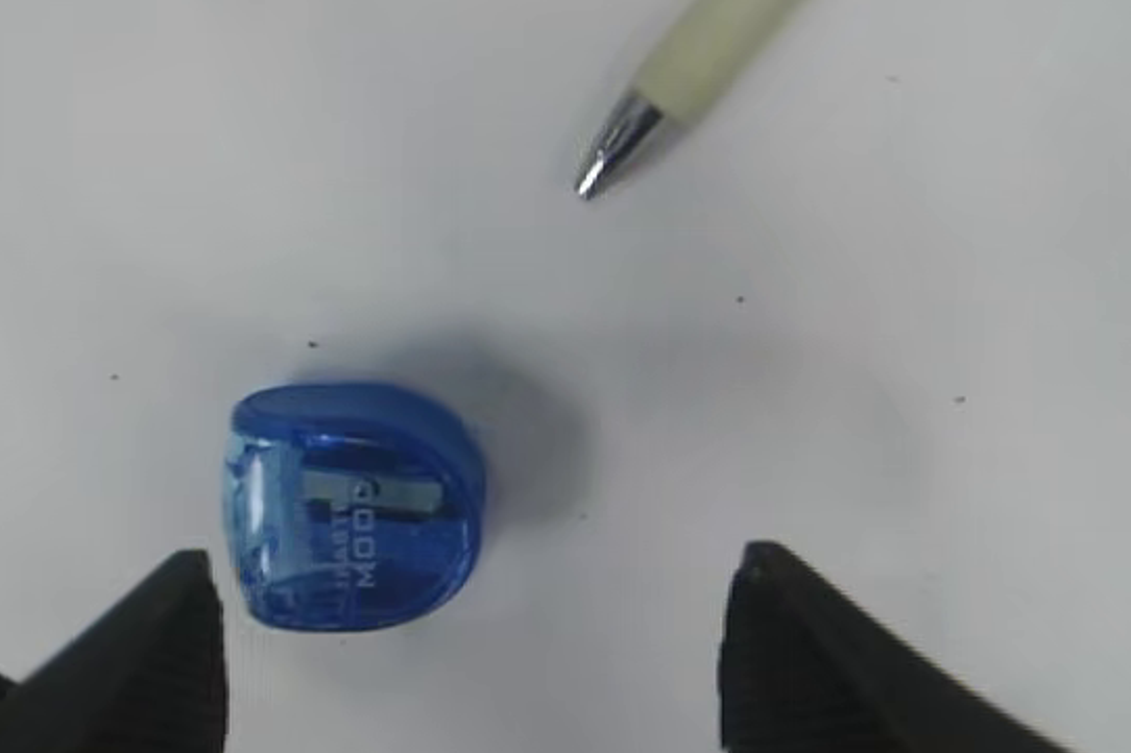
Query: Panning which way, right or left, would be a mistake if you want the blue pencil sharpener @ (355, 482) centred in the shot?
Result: Right.
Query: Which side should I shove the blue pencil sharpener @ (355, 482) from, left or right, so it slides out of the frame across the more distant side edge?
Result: Left.
